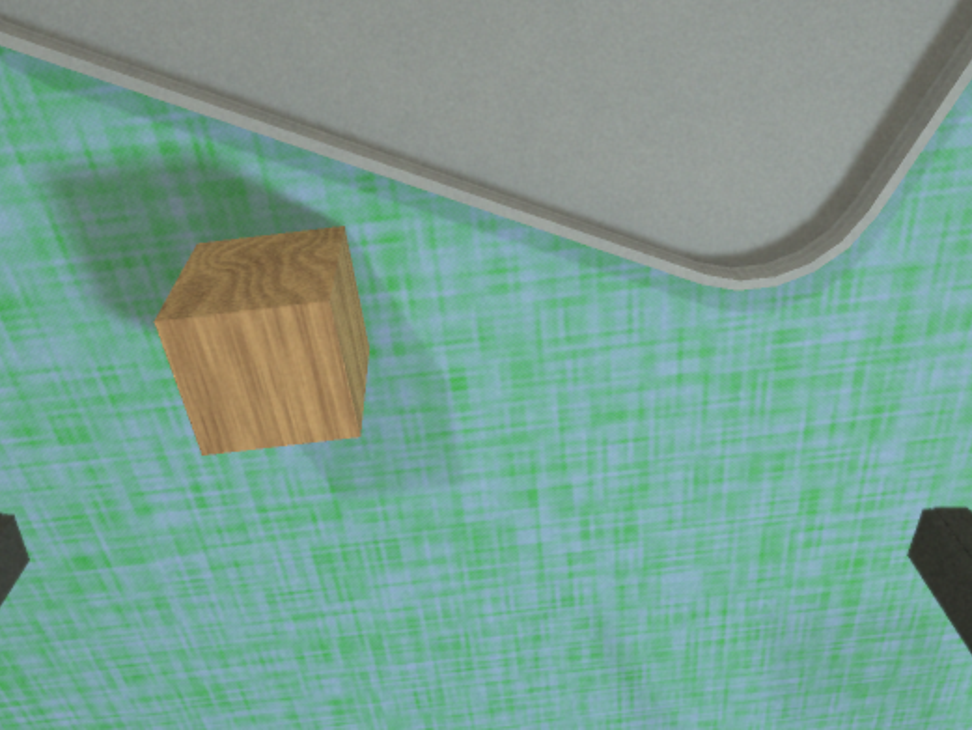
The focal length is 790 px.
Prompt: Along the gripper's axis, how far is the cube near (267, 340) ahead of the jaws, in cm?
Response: 11.0 centimetres in the pointing direction.

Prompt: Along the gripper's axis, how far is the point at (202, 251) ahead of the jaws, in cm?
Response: 14.7 centimetres in the pointing direction.

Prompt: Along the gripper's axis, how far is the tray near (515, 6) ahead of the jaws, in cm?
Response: 15.2 centimetres in the pointing direction.

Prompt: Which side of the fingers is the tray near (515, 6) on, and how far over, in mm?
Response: Maybe 13 millimetres right.

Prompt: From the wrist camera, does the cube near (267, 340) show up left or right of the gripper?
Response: Going by the photo, left.

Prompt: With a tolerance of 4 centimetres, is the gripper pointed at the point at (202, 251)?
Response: no

